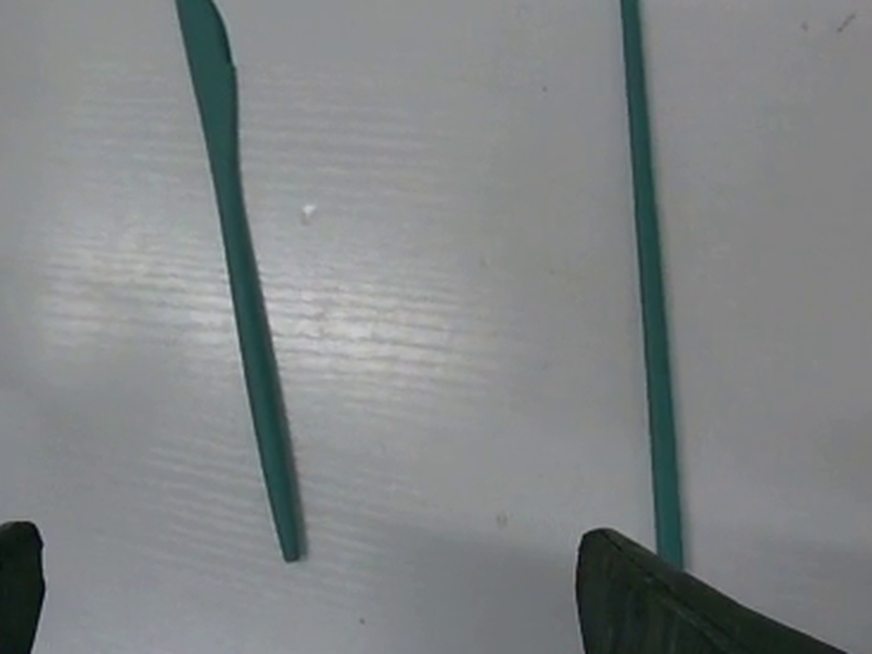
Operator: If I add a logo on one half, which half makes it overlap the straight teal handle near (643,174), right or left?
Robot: Right.
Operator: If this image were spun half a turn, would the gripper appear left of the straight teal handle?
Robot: No.
